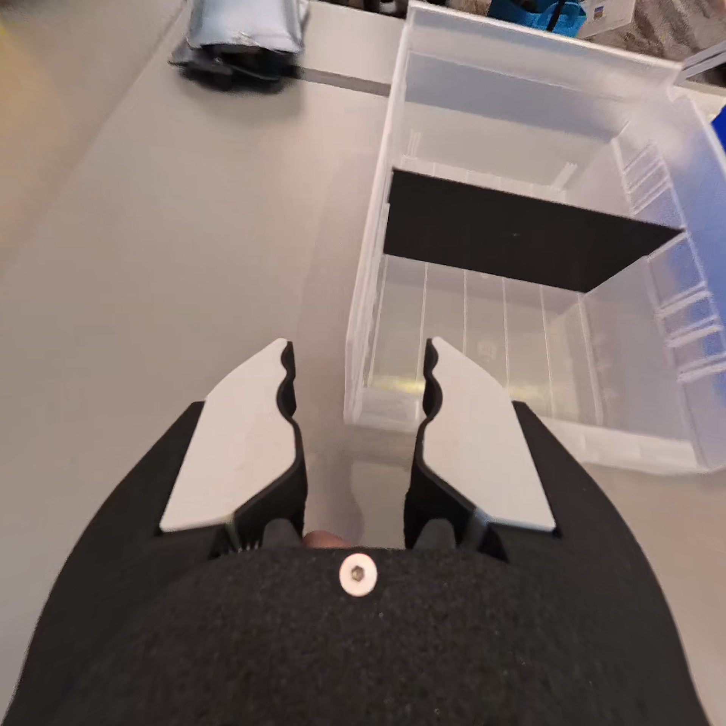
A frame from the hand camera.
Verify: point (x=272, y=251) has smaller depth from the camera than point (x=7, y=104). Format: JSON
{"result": true}
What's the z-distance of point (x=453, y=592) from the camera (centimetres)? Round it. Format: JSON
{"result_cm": 5}
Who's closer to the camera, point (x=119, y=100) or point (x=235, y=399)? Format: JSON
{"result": "point (x=235, y=399)"}
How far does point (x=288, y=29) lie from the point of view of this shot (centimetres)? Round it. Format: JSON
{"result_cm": 32}
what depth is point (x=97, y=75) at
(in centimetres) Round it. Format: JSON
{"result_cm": 31}
